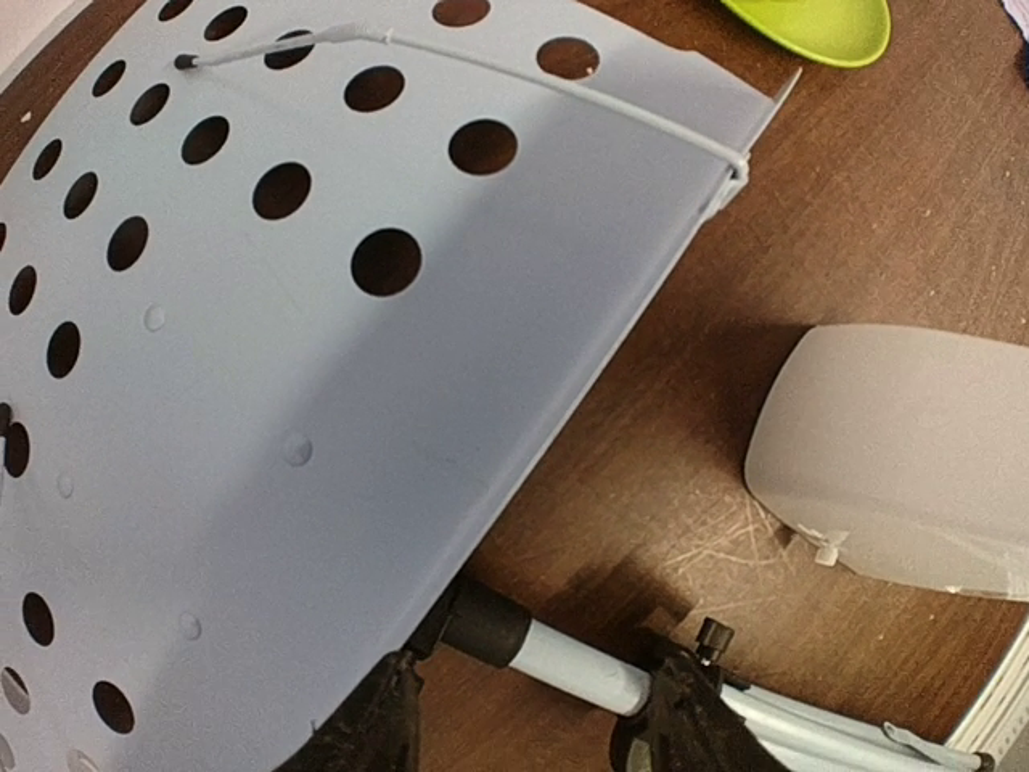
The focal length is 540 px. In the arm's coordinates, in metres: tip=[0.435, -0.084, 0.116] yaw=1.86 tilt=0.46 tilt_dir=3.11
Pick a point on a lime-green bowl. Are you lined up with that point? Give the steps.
Lime-green bowl: pixel (841, 32)
Where the gripper would land: (489, 544)
Offset right in the image ≈ 0.190 m
Offset up in the image ≈ 0.265 m
Image right, in the arm's axes = (cos(yaw), sin(yaw)) = (cos(1.86), sin(1.86)) = (-0.285, 0.958)
Image up, in the arm's axes = (-sin(yaw), cos(yaw)) = (-0.958, -0.285)
Move = offset right × image right + offset up × image up = 0.190 × (-0.285, 0.958) + 0.265 × (-0.958, -0.285) = (-0.308, 0.106) m
New position = tip + move = (0.435, -0.084) + (-0.308, 0.106) = (0.127, 0.022) m
Length of the move = √((-0.308)² + 0.106²) = 0.326 m
Lined up (within 0.02 m)? 0.326 ≥ 0.02, so no
